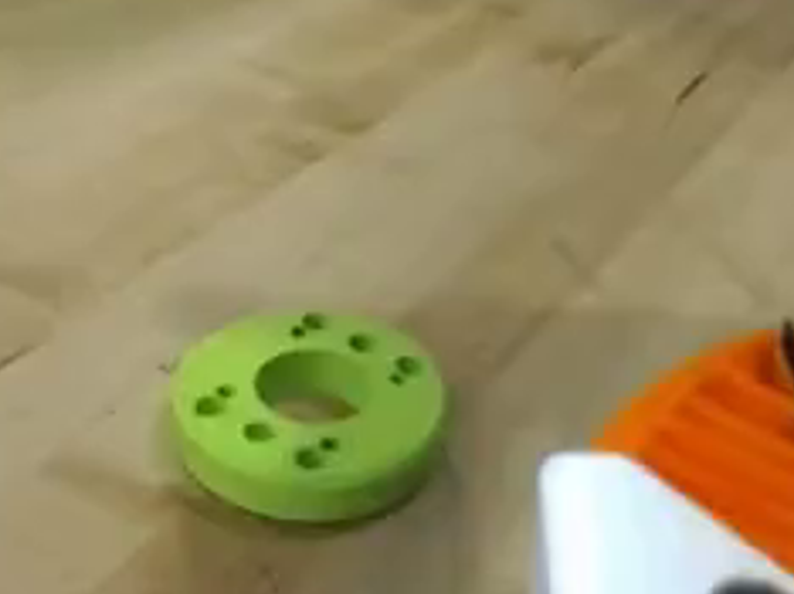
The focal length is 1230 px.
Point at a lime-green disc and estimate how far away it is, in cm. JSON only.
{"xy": [310, 402], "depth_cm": 42.3}
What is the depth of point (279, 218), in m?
0.52
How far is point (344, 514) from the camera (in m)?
0.38
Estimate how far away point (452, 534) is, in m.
0.39
